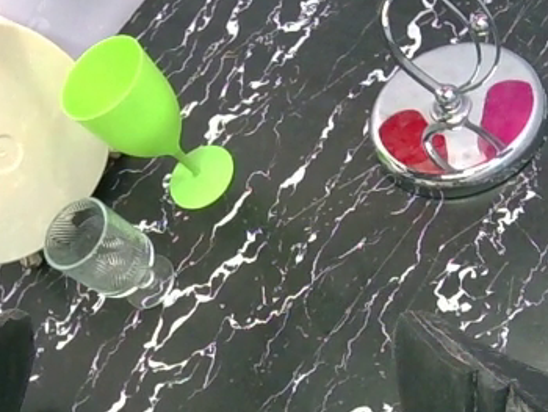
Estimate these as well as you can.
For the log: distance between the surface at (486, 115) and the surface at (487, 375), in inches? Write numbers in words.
seventeen inches
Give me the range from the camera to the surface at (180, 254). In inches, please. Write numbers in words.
twenty-four inches
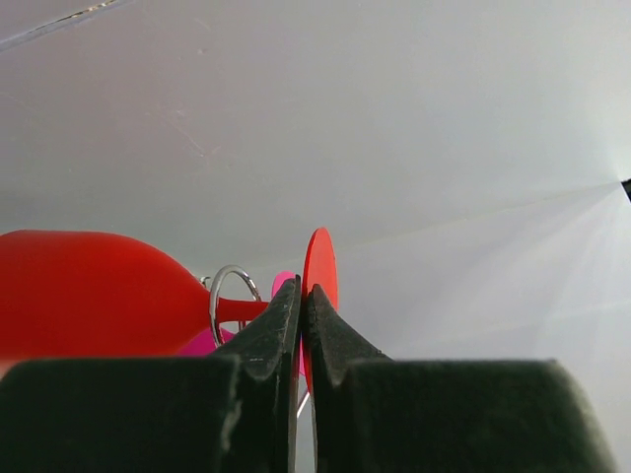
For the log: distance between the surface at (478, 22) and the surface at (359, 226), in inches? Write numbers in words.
twenty inches
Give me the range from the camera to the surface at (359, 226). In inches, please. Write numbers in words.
twenty-nine inches
